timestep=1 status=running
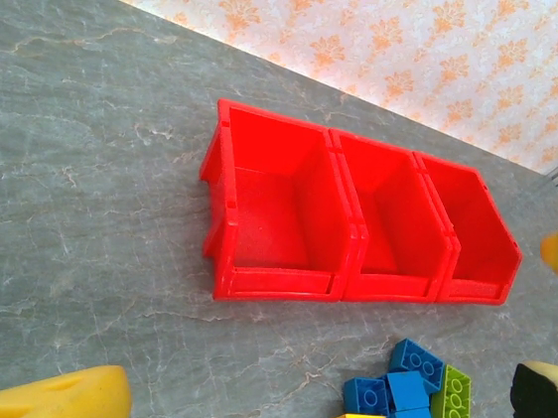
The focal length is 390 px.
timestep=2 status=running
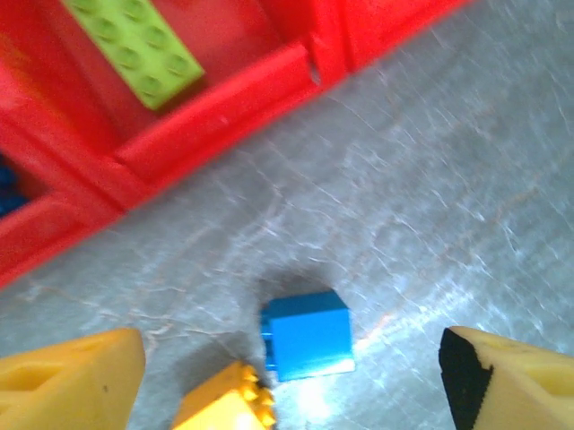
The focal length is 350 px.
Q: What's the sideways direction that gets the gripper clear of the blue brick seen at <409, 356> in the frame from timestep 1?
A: Left
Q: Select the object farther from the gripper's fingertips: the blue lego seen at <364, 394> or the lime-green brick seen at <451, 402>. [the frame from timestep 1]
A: The lime-green brick
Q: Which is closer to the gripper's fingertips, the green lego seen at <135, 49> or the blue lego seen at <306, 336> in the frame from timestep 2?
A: The blue lego
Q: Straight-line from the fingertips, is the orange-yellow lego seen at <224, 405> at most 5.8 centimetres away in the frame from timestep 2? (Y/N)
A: N
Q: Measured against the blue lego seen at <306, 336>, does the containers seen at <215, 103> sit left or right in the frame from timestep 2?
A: Left
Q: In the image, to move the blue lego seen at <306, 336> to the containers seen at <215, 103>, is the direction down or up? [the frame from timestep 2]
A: Up
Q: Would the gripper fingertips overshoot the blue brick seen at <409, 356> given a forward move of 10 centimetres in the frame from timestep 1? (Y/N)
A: N
